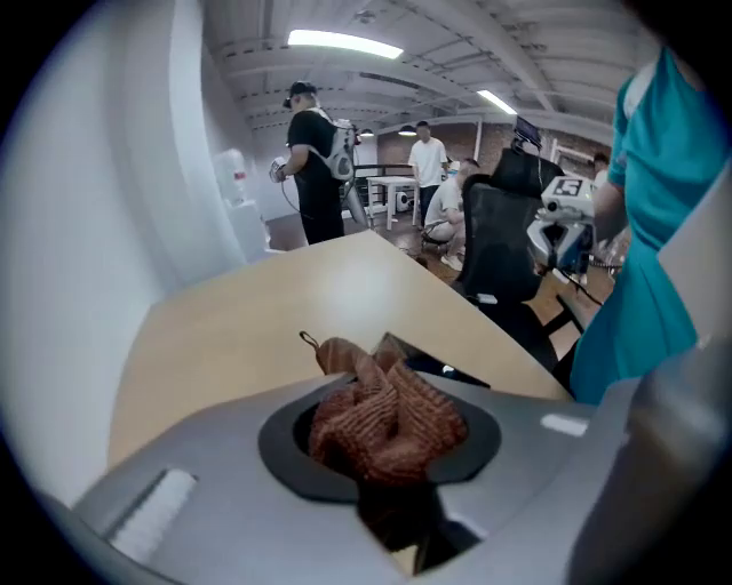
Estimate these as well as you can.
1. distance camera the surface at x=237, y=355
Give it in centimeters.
The camera is 28.0 cm from the surface at x=237, y=355.
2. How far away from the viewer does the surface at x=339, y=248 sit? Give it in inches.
The surface at x=339, y=248 sits about 24.0 in away.
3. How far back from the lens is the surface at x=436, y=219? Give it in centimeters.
It's roughly 172.3 cm from the lens.
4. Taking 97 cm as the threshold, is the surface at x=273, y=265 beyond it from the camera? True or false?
false
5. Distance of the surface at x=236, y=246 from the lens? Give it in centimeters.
That's 105.5 cm.
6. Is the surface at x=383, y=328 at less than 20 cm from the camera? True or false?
false
